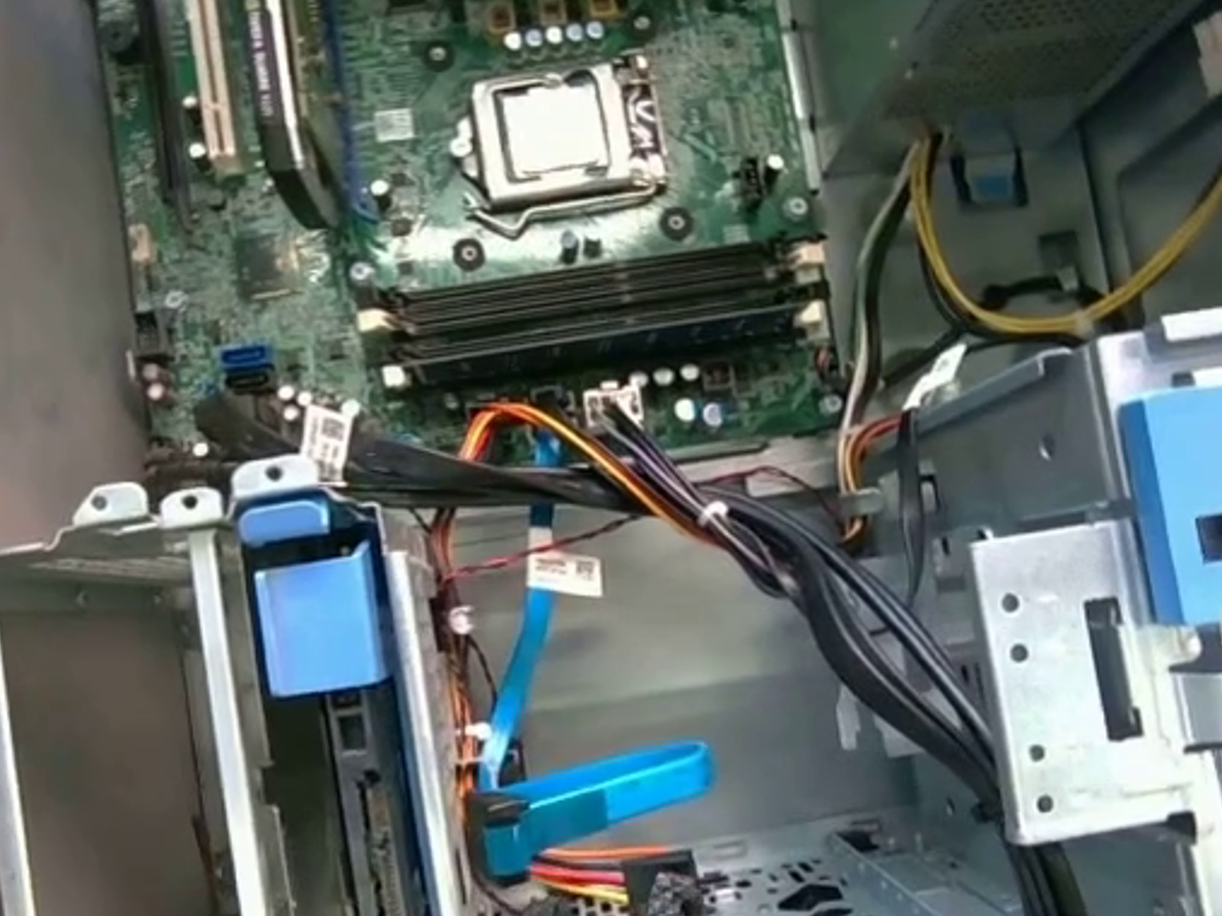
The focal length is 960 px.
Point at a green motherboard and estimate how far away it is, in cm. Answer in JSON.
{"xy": [545, 196], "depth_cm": 33.6}
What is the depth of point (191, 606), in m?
0.35
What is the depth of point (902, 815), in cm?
34.3
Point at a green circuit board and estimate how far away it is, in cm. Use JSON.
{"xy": [230, 268], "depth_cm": 33.7}
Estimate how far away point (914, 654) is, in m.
0.24
